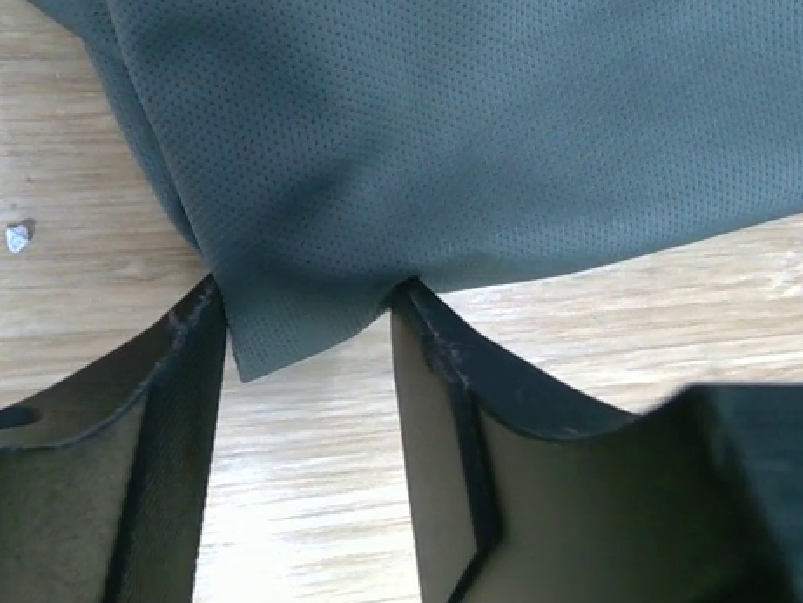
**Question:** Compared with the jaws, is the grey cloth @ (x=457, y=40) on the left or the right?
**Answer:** That's right.

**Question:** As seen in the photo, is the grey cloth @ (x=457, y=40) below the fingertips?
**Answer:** No.

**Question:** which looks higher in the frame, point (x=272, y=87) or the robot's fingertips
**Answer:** In the frame, point (x=272, y=87) appears higher than the robot's fingertips.

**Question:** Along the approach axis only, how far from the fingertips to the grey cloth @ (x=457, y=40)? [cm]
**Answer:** Still 1.8 centimeters.

